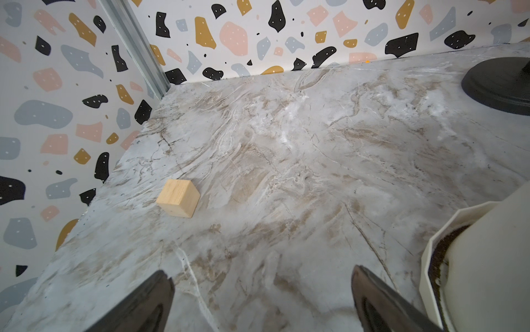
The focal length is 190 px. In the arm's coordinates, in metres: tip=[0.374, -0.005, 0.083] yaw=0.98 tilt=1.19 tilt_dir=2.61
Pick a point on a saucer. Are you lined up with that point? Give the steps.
Saucer: pixel (429, 258)
Where the gripper would land if lowered vertically: (275, 303)
Error right in the image: about 0.121 m
Error up in the image: about 0.022 m
Image right, in the arm's axes = (cos(yaw), sin(yaw)) = (cos(0.98), sin(0.98)) = (0.557, 0.830)
Image up, in the arm's axes = (-sin(yaw), cos(yaw)) = (-0.830, 0.557)
Move = error right * image right + error up * image up = 0.121 * (0.557, 0.830) + 0.022 * (-0.830, 0.557) = (0.049, 0.113) m
New position = tip + move = (0.374, -0.005) + (0.049, 0.113) = (0.423, 0.108) m
Distance to move = sqrt(0.049^2 + 0.113^2) = 0.123 m
Lined up (within 0.02 m)? 0.123 >= 0.02, so no
